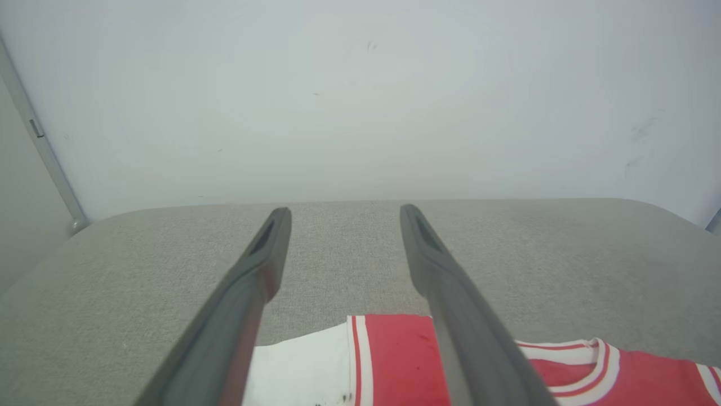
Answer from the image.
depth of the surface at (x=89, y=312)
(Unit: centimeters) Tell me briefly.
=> The z-distance from the camera to the surface at (x=89, y=312) is 26.6 cm.
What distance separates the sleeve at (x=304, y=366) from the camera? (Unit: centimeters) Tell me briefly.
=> The camera sees the sleeve at (x=304, y=366) at a depth of 22.8 cm.
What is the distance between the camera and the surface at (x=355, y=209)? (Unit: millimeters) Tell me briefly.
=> The camera sees the surface at (x=355, y=209) at a depth of 461 mm.
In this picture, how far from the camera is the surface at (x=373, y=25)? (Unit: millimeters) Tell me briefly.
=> In this image, the depth of the surface at (x=373, y=25) is roughly 505 mm.
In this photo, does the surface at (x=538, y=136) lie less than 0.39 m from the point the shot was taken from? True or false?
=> false
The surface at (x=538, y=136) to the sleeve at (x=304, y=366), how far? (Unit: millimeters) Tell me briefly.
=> As the crow flies, the surface at (x=538, y=136) to the sleeve at (x=304, y=366) is 691 mm.
